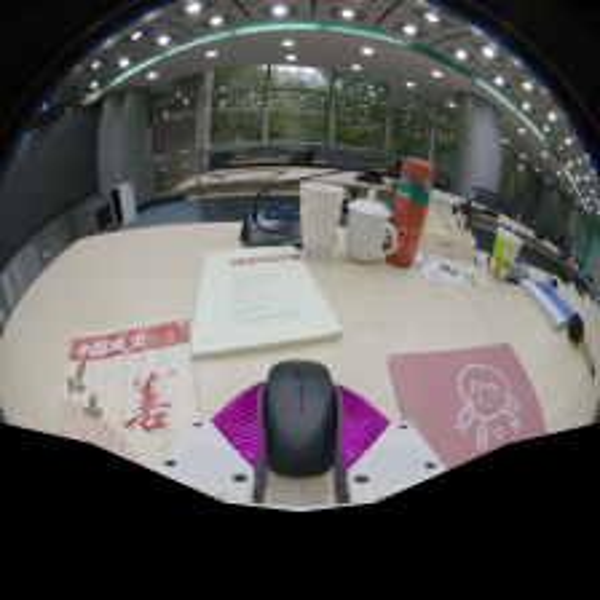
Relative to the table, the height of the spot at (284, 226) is 3.6 cm.
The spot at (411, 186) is 16.9 cm above the table.
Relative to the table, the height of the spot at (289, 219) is 4.6 cm.
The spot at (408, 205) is 13.2 cm above the table.
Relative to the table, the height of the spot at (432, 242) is 3.2 cm.
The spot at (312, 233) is 5.9 cm above the table.
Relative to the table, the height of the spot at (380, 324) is 0.0 cm.
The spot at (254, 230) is 2.9 cm above the table.
